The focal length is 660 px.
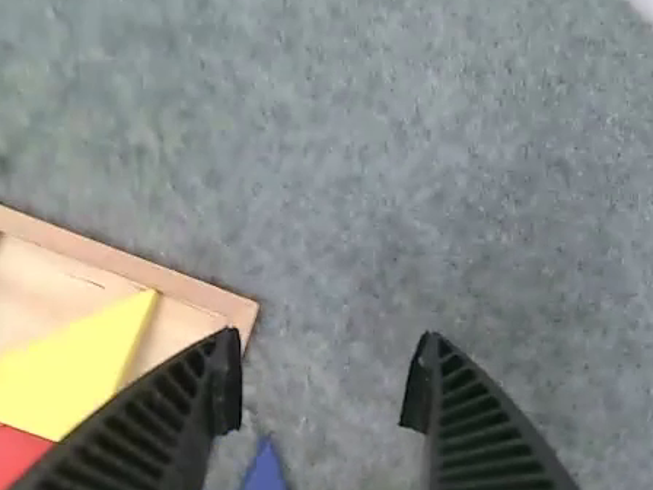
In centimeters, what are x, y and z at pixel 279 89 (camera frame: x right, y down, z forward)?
(-2.2, -7.3, 30.8)

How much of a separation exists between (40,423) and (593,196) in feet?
0.926

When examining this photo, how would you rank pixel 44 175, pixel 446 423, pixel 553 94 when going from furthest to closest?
pixel 553 94
pixel 44 175
pixel 446 423

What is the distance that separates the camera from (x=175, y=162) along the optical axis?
301 millimetres

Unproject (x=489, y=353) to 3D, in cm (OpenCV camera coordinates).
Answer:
(7.8, 5.2, 32.6)

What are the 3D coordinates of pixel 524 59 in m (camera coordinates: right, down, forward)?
(0.098, -0.093, 0.341)

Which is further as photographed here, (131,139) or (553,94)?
(553,94)

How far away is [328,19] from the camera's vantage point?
1.034 feet

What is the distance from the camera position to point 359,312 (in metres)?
0.312

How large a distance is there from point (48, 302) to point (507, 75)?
0.243 meters

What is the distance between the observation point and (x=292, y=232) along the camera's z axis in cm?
30.8

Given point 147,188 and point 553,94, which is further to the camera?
point 553,94

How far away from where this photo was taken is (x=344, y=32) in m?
0.317

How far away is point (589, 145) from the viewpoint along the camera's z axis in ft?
1.142

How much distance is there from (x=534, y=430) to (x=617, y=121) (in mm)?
293

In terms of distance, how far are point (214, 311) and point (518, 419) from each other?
20.0 cm

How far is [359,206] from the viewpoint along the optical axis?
0.315 m

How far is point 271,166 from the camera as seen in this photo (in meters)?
0.307

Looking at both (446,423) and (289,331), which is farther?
(289,331)

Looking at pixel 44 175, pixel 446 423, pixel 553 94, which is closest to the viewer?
pixel 446 423

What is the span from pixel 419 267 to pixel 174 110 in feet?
0.450

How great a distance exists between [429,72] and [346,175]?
0.220 ft

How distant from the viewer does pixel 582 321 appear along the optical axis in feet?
1.115
